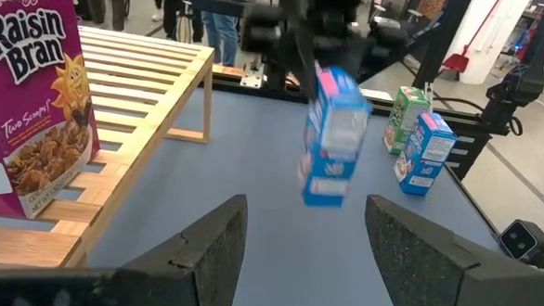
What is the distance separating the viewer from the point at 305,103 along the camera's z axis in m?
0.755

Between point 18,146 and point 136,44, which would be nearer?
point 18,146

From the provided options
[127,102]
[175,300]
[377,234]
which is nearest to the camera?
[175,300]

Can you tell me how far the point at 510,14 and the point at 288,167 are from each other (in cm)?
434.8

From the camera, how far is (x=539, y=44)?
0.642m

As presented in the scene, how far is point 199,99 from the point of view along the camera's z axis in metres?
0.686

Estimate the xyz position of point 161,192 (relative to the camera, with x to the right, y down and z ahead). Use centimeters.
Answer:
(-15.9, 5.7, 43.5)

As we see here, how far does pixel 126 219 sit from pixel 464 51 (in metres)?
4.394

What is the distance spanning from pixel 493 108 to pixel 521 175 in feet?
6.774

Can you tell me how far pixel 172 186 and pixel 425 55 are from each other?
62.9 centimetres

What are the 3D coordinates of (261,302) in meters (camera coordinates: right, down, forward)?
(-0.012, 0.163, 0.325)

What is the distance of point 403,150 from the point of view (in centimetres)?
54.4

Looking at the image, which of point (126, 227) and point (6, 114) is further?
point (126, 227)

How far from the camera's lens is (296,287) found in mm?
345

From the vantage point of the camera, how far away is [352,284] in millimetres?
358

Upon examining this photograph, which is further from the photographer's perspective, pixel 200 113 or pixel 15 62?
pixel 200 113

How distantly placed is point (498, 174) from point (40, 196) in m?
2.806

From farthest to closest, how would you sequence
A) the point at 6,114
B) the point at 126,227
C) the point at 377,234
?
the point at 126,227 → the point at 6,114 → the point at 377,234

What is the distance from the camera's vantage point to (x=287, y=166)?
20.91 inches

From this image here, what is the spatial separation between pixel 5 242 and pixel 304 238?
0.317m

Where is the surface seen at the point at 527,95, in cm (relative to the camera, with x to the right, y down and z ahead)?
(62.0, -14.1, 70.5)

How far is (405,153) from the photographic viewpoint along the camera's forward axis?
0.533 metres

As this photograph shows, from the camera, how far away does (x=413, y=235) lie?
0.073 m
